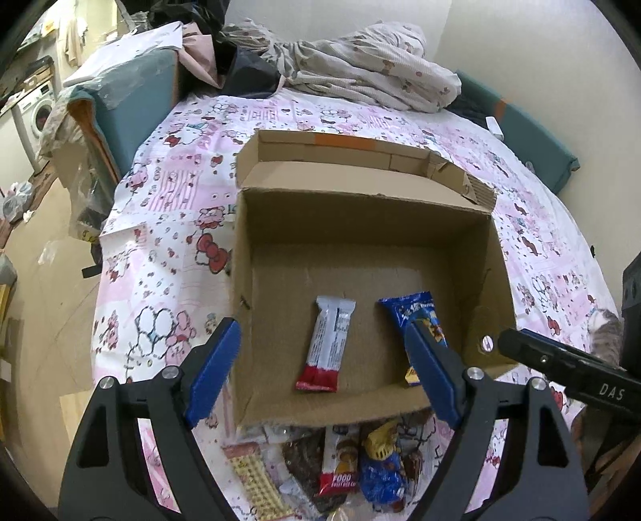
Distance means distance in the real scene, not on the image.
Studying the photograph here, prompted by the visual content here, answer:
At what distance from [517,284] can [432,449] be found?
1.060 feet

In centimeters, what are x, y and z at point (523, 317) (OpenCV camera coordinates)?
(34.4, 10.3, 30.7)

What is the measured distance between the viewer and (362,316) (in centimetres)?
27.5

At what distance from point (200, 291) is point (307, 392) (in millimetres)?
170

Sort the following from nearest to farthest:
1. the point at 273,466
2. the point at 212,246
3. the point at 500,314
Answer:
the point at 273,466 < the point at 500,314 < the point at 212,246

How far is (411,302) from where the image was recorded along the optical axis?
26.9 cm

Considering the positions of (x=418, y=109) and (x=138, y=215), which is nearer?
(x=138, y=215)

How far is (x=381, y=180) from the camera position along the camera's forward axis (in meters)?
0.276

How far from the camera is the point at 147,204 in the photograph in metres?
0.333

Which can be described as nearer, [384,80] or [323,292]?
[323,292]

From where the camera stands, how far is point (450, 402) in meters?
0.060

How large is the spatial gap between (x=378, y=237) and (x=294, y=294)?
119mm

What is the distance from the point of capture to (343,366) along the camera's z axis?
246 mm

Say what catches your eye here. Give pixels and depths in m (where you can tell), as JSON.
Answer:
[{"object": "pink cartoon-print sheet", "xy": [160, 240], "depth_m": 0.293}, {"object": "teal chair", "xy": [132, 108]}, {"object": "open cardboard box", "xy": [497, 256], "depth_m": 0.234}]

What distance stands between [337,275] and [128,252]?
0.306 m

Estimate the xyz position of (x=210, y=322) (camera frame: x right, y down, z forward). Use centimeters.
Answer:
(-12.8, 7.5, 25.6)

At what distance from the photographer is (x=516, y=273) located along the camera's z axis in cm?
36.4

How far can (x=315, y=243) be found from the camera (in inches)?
11.60
